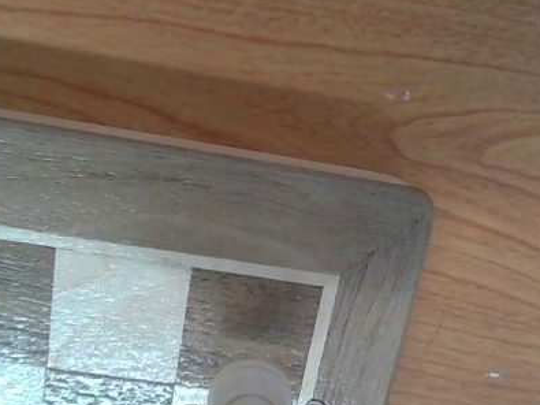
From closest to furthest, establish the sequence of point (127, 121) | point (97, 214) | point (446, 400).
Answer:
point (97, 214) < point (127, 121) < point (446, 400)

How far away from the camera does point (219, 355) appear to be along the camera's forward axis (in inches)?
4.92

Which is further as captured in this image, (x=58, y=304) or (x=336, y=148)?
(x=336, y=148)

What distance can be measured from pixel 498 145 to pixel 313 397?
0.083m

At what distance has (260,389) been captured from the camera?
93 millimetres

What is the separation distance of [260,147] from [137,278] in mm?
47

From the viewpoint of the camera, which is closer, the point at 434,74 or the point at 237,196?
the point at 237,196

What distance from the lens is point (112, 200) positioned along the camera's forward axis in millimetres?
116

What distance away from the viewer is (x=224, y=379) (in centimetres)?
10.0

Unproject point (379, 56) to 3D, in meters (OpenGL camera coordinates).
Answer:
(0.027, 0.036, -0.139)

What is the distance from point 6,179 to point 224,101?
0.055 m

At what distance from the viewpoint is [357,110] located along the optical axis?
0.142 meters

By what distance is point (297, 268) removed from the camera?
12.3 centimetres

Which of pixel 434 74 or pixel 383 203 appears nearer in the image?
pixel 383 203

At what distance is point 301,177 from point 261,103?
30 mm

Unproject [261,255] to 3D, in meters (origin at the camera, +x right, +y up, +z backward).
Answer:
(-0.002, -0.012, -0.121)

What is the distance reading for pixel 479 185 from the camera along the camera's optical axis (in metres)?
0.149

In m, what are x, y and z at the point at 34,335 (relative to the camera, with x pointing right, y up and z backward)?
(-0.055, -0.031, -0.120)

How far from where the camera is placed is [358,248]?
123 mm

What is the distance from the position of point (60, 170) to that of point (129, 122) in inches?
1.11

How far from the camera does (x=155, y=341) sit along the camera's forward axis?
0.403 ft

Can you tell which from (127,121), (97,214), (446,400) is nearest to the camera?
(97,214)

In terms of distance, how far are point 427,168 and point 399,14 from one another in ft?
0.131
